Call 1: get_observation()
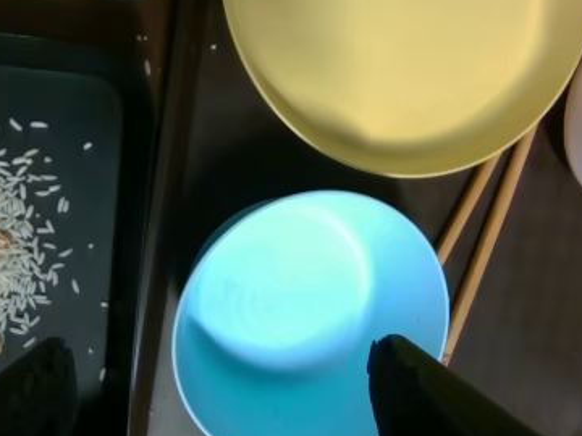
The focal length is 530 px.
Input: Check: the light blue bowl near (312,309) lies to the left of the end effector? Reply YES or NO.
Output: NO.
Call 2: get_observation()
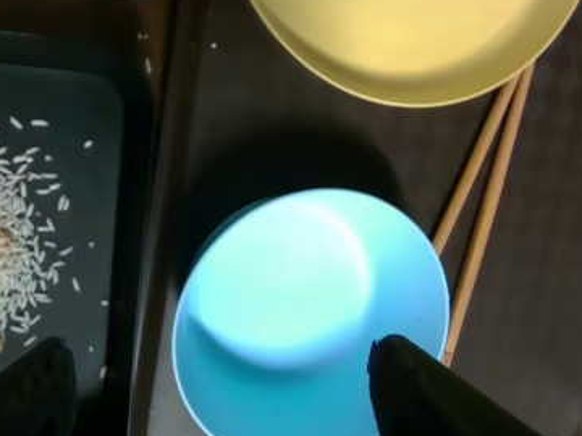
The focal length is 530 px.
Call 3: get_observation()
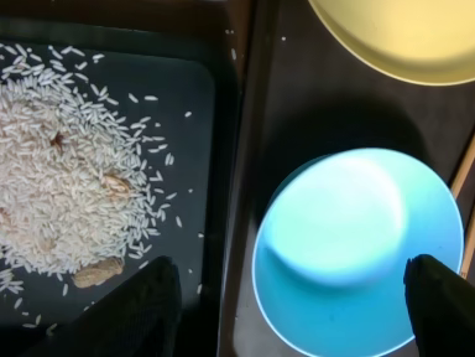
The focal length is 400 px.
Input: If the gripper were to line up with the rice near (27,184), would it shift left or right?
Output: left
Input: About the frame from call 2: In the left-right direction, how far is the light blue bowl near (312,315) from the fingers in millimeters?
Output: 47 to the right
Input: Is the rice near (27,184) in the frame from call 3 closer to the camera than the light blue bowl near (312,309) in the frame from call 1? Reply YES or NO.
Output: YES.
